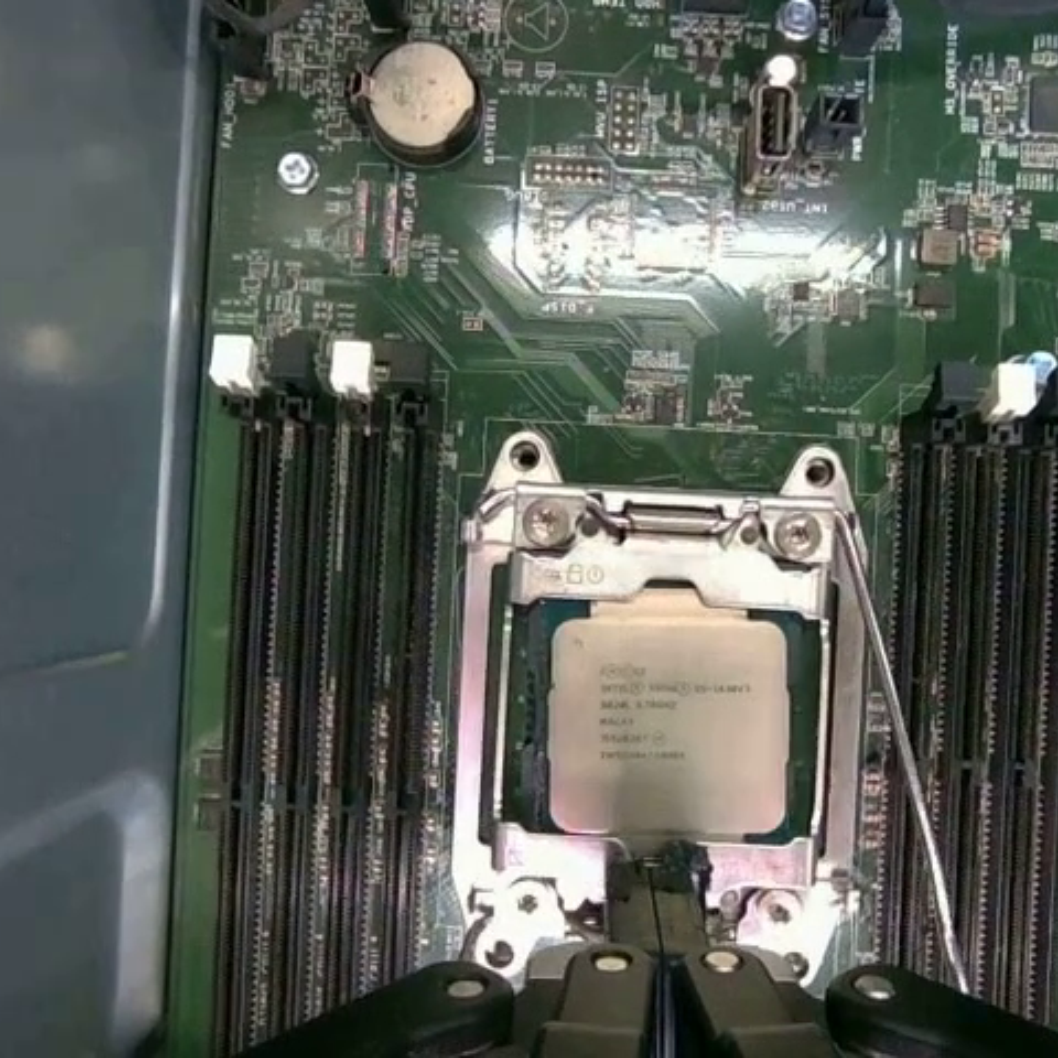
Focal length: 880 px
If you covered the half of the photo that doesn't show the thin lever, which half would stay visible, right or left?
Answer: right
From the camera's view, the space between the cpu and the thin lever lies on which side of the thin lever, left or right?
Answer: left
